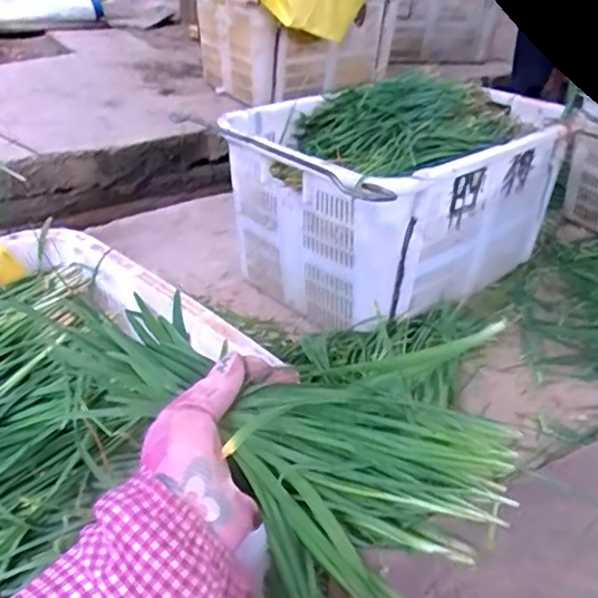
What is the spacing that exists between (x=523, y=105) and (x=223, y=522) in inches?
51.10

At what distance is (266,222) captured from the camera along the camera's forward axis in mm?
1180

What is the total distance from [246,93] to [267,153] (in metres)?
1.210

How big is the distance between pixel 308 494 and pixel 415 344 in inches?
30.33

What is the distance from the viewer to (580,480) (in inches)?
25.16

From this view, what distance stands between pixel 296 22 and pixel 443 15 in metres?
0.909

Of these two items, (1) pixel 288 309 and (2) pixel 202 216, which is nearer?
(1) pixel 288 309

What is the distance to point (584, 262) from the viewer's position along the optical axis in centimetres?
146.4

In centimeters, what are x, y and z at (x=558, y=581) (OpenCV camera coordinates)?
(23.7, 25.9, 56.8)

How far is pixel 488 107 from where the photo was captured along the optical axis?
4.527 feet

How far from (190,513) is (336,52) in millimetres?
2090

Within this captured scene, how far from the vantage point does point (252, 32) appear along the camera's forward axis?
6.444 ft

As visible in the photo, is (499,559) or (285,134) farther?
(285,134)

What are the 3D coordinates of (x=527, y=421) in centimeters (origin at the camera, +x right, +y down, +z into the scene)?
(37.7, 20.2, 102.6)

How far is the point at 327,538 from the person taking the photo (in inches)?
13.87

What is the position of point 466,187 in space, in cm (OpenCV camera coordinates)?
(29.3, -19.3, 108.3)

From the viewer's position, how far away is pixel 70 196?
180.6 centimetres

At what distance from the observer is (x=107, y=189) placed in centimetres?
186.8

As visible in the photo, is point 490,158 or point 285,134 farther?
point 285,134

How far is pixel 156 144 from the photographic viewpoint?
1.873 metres

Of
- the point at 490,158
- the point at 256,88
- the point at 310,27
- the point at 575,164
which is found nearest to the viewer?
the point at 490,158

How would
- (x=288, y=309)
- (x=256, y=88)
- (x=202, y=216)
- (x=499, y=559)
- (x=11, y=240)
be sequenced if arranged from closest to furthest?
(x=499, y=559), (x=11, y=240), (x=288, y=309), (x=202, y=216), (x=256, y=88)

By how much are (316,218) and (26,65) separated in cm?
188.2
